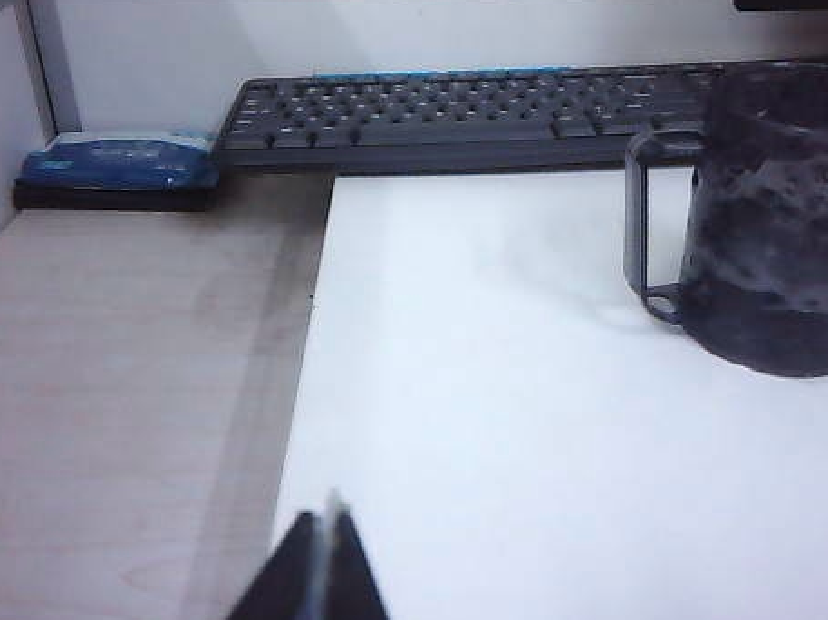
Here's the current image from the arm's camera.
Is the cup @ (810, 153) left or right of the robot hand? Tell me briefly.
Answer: Should be right.
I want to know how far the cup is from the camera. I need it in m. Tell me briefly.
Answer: Depth: 0.268 meters.
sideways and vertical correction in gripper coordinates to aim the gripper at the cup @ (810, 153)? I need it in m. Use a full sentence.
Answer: It's 0.138 meters to the right and 0.034 meters down in the gripper's frame.
